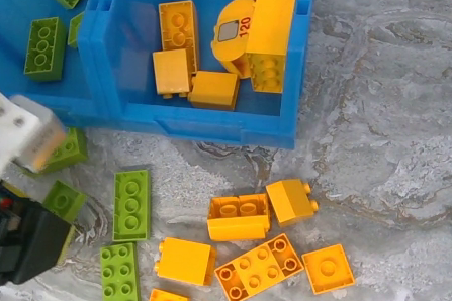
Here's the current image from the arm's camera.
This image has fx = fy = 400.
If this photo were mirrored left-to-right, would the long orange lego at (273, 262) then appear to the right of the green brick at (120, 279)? No
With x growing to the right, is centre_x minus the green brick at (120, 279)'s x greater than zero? Yes
